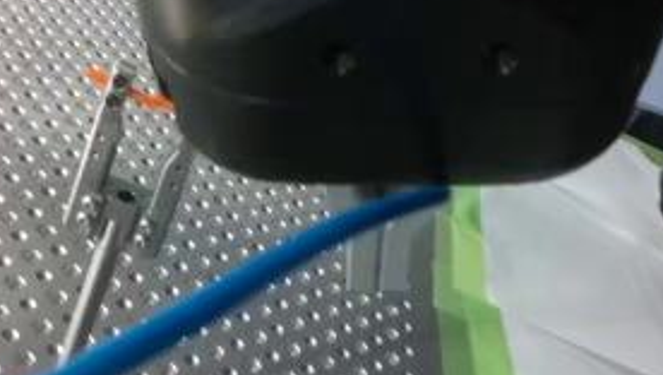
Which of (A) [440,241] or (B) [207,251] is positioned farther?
(A) [440,241]

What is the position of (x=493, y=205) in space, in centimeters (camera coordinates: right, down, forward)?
(13.7, 1.5, 61.8)

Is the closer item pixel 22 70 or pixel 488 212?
pixel 22 70

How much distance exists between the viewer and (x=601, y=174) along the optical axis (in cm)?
80.1

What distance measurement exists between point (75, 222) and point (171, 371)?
5.14 inches

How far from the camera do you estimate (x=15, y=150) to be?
0.42 m

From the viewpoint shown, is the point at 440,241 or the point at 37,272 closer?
the point at 37,272

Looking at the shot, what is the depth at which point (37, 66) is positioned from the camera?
0.49m

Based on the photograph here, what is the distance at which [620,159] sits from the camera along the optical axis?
2.825ft

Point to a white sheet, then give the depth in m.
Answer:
[649,344], 0.565 m

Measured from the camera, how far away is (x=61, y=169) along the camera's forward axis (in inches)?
16.61

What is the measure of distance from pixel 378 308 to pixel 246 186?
12.1 cm

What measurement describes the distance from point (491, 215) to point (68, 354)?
1.322 ft

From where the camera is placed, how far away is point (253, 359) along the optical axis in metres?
0.37

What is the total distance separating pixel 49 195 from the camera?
400 millimetres

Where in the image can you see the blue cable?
(157, 340)

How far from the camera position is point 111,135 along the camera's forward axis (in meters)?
0.22

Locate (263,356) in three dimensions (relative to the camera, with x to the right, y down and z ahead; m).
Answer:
(-0.036, 0.088, 0.374)

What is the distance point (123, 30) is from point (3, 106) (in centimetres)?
15.5
